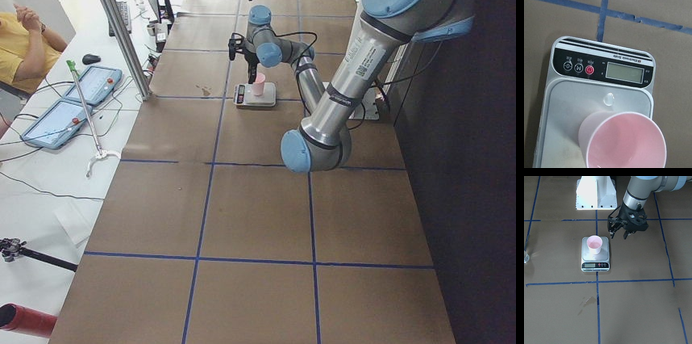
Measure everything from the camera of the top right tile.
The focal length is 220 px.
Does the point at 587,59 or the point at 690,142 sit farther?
the point at 690,142

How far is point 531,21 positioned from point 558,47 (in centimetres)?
5.7

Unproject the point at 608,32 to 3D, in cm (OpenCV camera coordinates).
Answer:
(0.0, -7.9, 33.5)

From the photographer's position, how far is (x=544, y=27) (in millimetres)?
309

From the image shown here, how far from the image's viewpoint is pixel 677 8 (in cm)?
38.2

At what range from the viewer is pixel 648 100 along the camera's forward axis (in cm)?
34.8

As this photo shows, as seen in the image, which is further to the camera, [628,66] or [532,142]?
[628,66]

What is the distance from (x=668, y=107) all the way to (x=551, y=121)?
19.6 centimetres

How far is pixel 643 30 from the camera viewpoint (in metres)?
0.36

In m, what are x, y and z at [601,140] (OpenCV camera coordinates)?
(-0.010, 0.078, 0.305)

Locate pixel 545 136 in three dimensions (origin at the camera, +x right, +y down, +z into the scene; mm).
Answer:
(-85, 71, 294)

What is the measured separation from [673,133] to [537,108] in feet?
0.76

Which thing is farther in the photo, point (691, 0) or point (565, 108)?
point (691, 0)

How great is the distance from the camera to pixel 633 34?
1.153 feet

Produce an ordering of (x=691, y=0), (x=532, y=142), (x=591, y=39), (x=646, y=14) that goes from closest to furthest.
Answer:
1. (x=532, y=142)
2. (x=591, y=39)
3. (x=646, y=14)
4. (x=691, y=0)

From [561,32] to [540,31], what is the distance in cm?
3.0

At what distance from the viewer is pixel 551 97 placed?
0.29m

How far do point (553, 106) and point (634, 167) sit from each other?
132 millimetres

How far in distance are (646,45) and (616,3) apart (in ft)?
0.27

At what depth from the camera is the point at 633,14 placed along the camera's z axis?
1.154ft

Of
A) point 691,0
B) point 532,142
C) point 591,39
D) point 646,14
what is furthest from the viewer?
point 691,0

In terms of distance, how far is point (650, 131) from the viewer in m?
0.28

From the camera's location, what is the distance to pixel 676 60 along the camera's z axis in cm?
38.7
